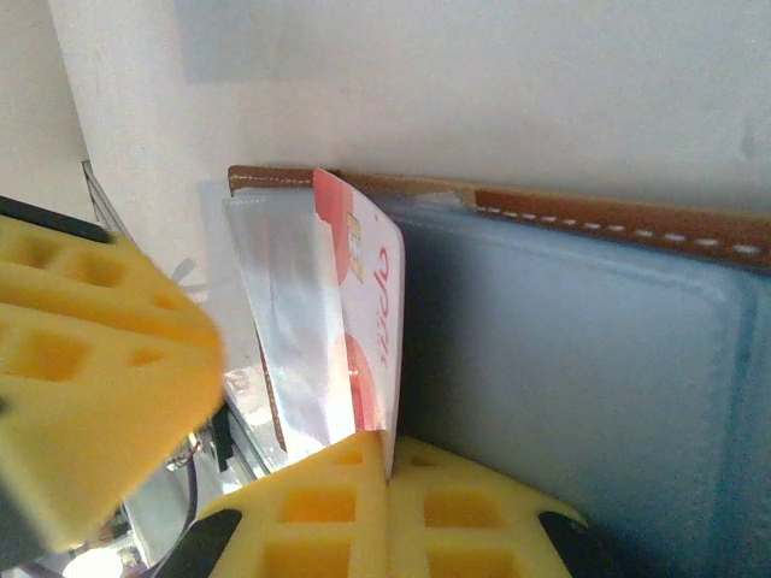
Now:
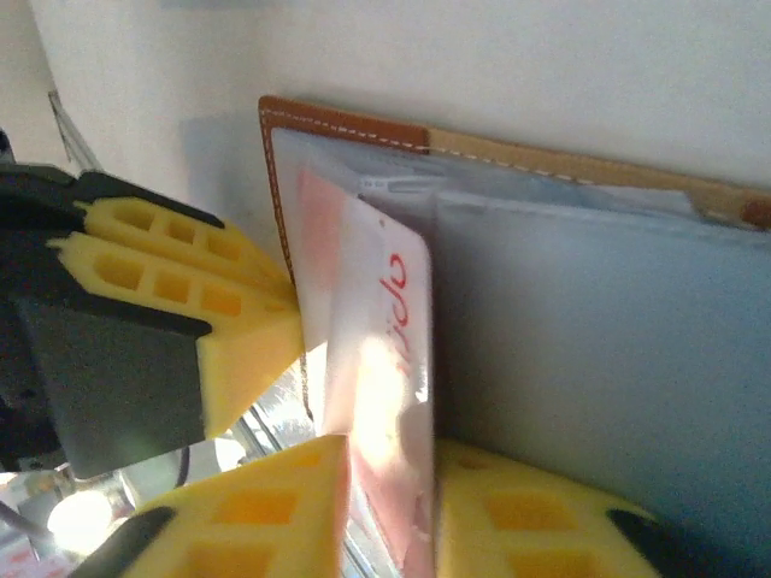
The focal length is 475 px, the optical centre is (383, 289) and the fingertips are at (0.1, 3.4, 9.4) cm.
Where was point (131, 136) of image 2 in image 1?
[152, 199]
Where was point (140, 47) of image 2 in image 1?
[159, 118]
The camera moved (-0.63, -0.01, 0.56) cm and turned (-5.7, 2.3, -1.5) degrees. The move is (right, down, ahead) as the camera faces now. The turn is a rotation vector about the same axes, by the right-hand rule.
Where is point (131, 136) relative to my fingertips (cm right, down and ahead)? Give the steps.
Same point in image 1: (152, 199)
Lens distortion: small
With the camera's turn undone = (152, 199) rotated by (5.7, -2.3, 1.5) degrees = (125, 140)
Parallax in x = 125 - 131 = -6 px, too small to triangulate
Estimated depth ≈ 26.2 cm
Right of the camera = (x - centre x) × depth / focal length = (131 - 383) × 26.2 / 475 = -13.9 cm
Down from the camera = (y - centre y) × depth / focal length = (136 - 289) × 26.2 / 475 = -8.4 cm
From the fingertips = (right, down, depth) - fingertips = (-13.9, -8.4, 26.2) - (0.1, 3.4, 9.4) = (-14.0, -11.8, 16.8) cm
Would closing now pinch that exact spot? no
